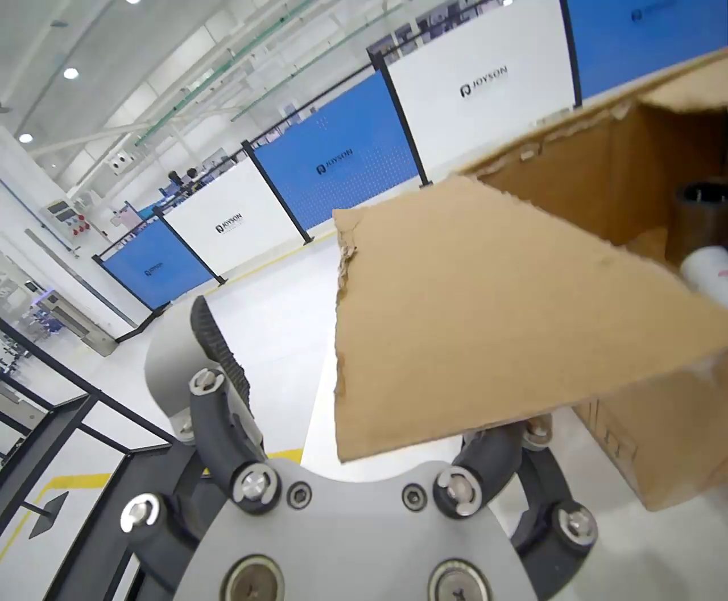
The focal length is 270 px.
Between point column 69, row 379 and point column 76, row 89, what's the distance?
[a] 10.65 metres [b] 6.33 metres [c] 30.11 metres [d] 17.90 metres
b

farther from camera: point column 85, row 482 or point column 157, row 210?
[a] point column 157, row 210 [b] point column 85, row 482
a

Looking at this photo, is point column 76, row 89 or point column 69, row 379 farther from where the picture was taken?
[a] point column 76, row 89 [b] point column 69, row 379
a

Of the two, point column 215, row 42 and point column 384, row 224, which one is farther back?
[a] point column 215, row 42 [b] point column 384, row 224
a

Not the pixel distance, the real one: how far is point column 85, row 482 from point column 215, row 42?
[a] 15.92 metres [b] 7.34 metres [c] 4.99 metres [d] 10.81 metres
b

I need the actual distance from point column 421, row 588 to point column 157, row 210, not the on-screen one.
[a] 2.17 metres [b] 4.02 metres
b

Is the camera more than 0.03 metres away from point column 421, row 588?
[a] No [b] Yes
b

